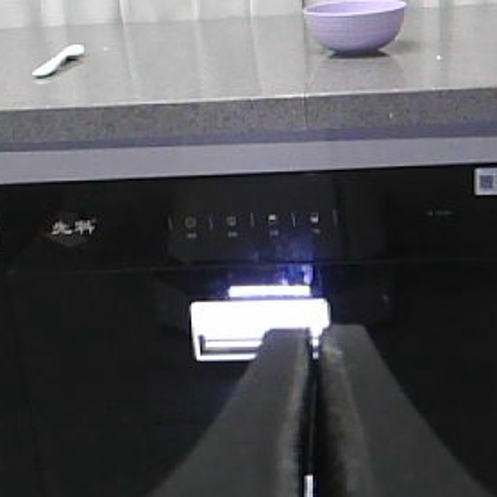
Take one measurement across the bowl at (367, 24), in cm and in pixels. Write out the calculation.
True span: about 12.0 cm
Edges: (309, 29), (401, 22)
Apparent span = sqrt((401 - 309)^2 + (29 - 22)^2) = 92 px
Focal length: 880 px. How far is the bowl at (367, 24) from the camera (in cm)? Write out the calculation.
Depth = focal length * true span / apparent span = 880 * 12.0 / 92 = 114.8 cm
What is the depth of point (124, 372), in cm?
98.5
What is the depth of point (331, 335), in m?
0.12
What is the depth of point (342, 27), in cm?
108.1
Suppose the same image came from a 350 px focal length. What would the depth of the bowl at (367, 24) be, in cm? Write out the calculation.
Depth = focal length * true span / apparent span = 350 * 12.0 / 92 = 45.7 cm
